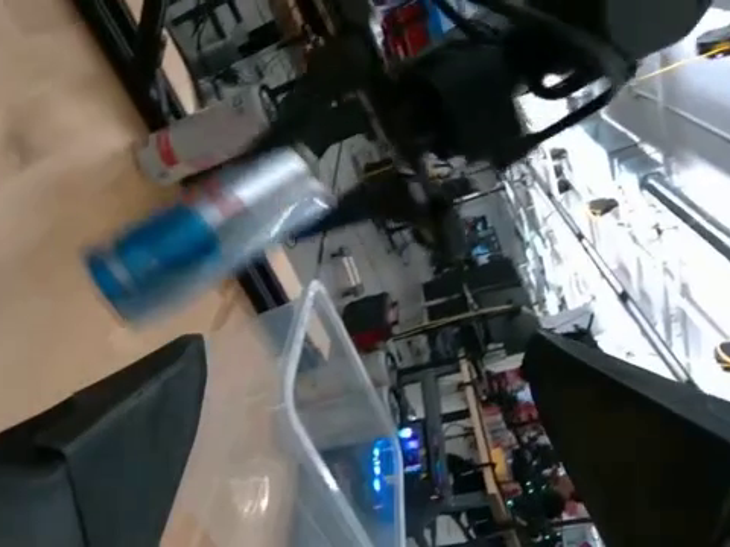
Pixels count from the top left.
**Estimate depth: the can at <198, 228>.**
approx. 24.9 cm

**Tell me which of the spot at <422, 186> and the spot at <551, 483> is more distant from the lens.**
the spot at <551, 483>

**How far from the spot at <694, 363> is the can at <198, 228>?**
approx. 490.3 cm

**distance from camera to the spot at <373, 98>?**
approx. 27.3 cm

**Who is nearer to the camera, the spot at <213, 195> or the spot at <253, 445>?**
the spot at <213, 195>

